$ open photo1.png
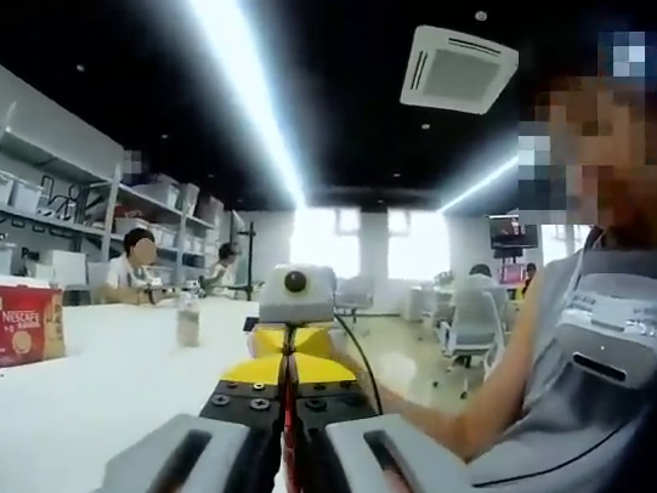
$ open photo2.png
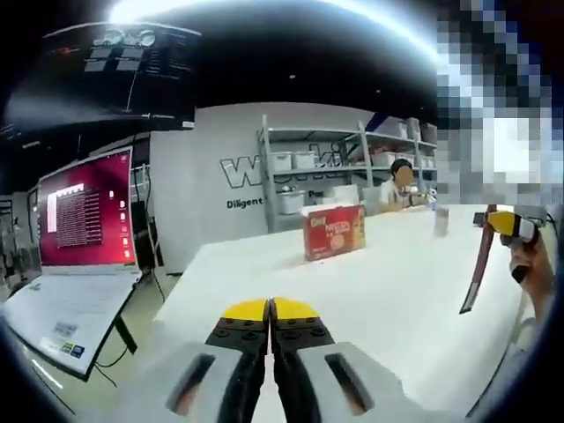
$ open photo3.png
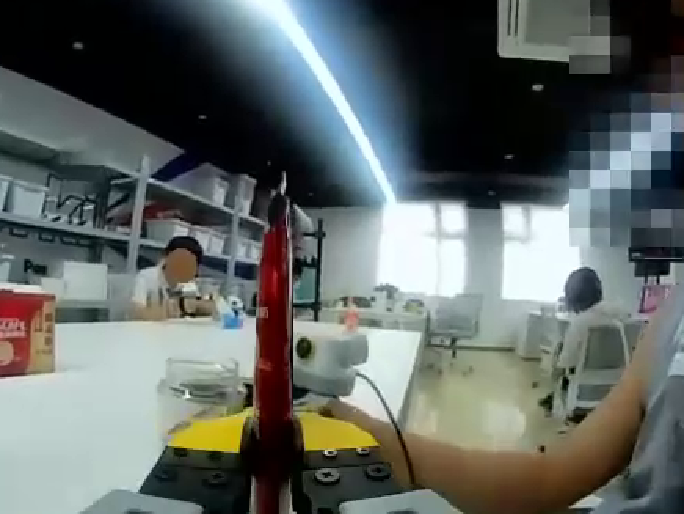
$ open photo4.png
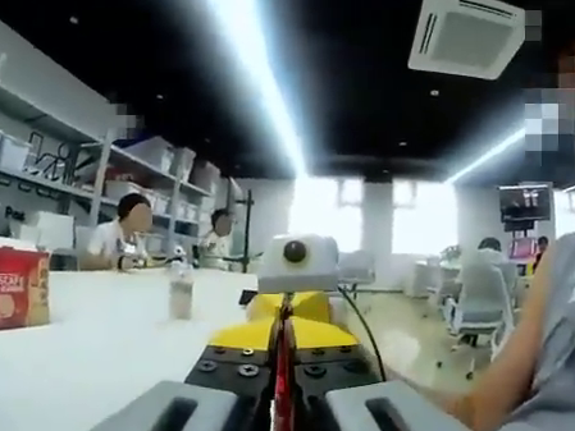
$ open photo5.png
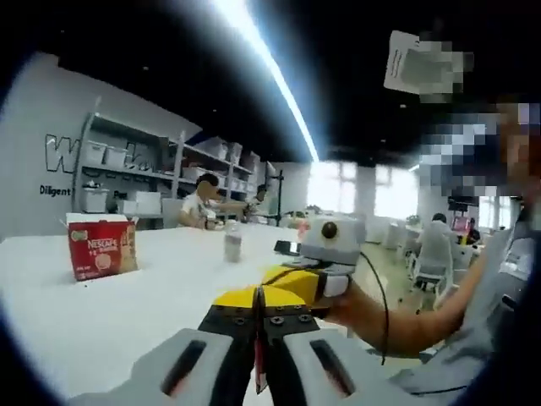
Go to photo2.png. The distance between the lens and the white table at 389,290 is 0.34 m.
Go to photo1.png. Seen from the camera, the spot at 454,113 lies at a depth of 2.32 m.
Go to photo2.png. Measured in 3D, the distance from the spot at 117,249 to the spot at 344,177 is 3.25 m.
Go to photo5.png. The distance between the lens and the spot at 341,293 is 0.16 m.
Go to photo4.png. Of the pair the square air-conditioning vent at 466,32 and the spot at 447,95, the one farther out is the spot at 447,95.
